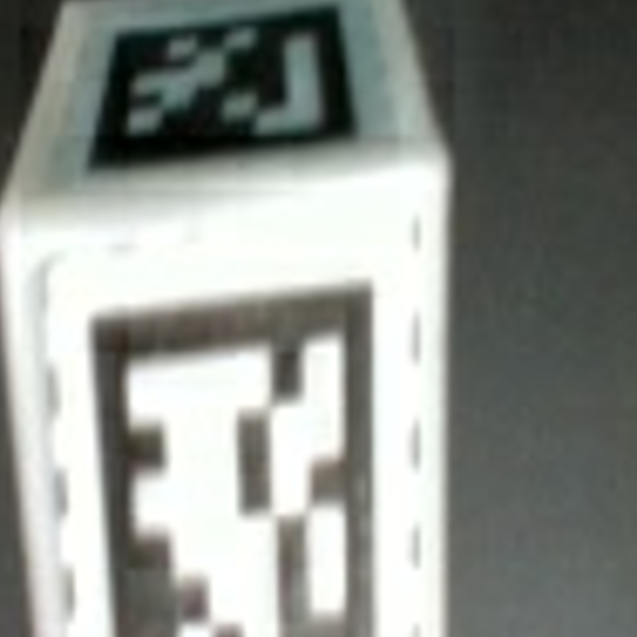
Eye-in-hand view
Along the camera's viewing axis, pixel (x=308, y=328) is 7.5 cm out.
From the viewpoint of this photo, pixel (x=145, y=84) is 8.5 cm away.
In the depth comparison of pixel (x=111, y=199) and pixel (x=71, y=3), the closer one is pixel (x=111, y=199).
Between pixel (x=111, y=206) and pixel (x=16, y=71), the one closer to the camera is pixel (x=111, y=206).
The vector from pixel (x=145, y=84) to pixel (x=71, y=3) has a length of 1.6 cm.
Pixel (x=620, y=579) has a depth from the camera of 11.6 cm.
